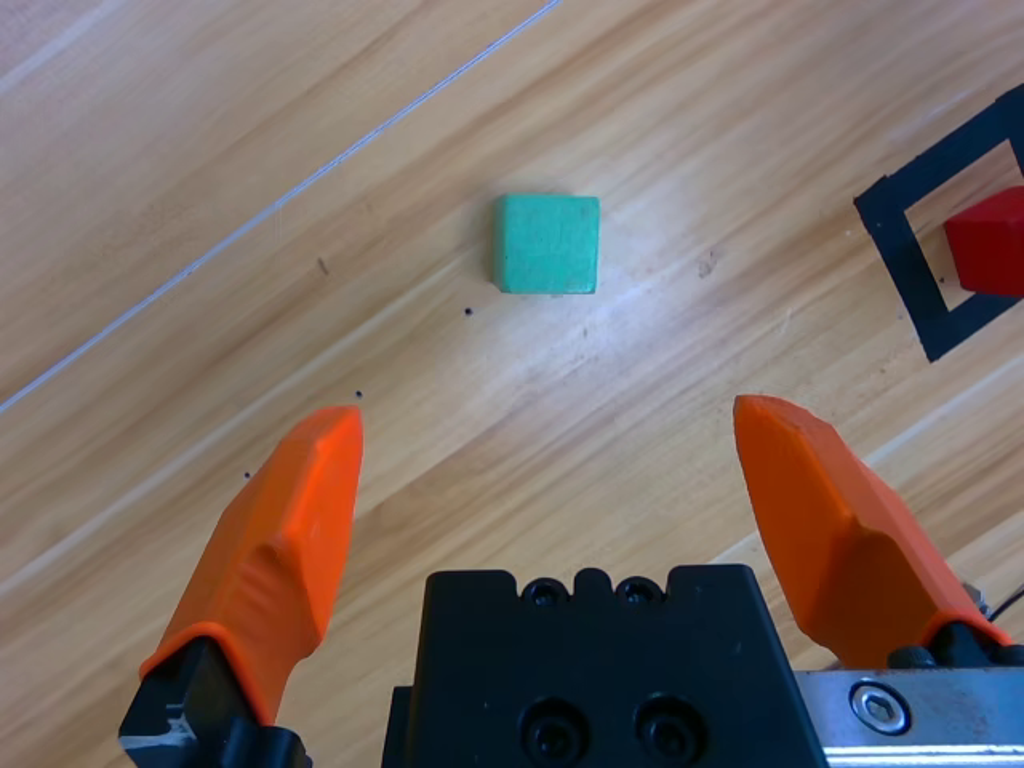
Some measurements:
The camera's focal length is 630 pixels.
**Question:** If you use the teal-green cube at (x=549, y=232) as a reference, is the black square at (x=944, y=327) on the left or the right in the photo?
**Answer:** Right.

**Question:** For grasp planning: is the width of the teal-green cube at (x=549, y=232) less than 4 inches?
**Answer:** Yes.

